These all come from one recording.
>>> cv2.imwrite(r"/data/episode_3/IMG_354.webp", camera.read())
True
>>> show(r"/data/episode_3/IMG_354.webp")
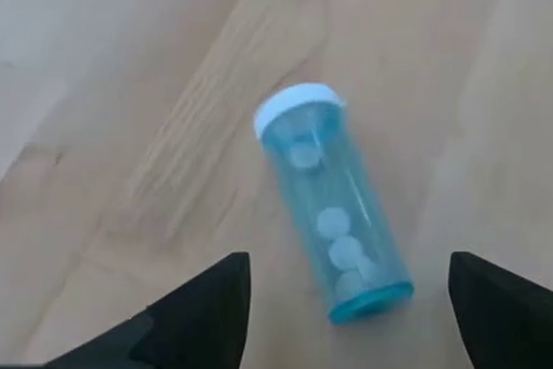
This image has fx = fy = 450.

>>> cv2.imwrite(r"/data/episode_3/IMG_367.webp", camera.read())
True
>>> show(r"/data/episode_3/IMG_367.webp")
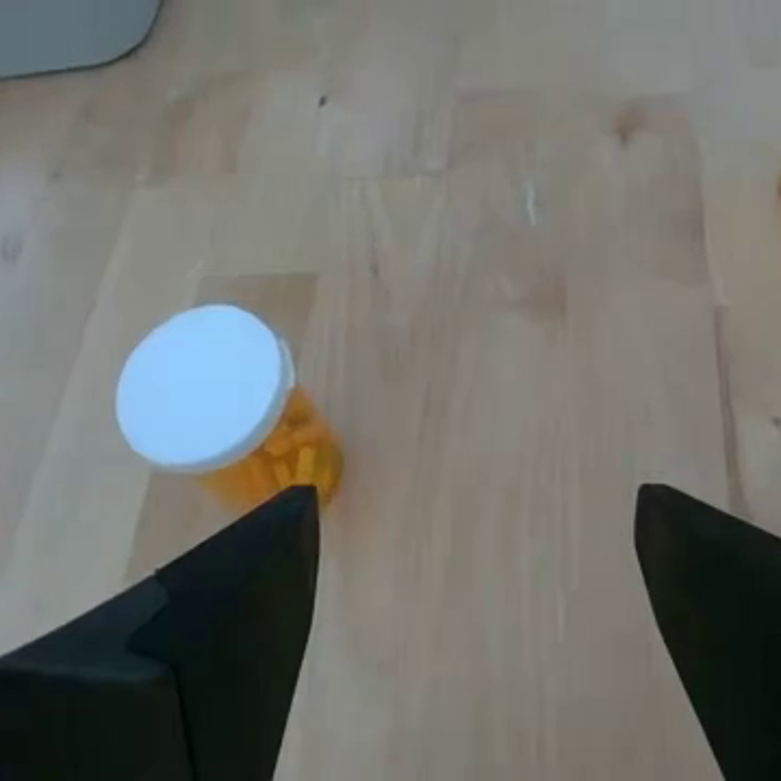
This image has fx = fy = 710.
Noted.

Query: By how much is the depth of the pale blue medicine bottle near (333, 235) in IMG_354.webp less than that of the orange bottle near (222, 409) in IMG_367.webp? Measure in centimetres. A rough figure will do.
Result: 6 centimetres.
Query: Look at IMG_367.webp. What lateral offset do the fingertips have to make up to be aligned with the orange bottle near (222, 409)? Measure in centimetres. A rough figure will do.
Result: Left: 6 centimetres.
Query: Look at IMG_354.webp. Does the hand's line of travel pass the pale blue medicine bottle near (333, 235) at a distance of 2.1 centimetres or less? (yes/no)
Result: Yes.
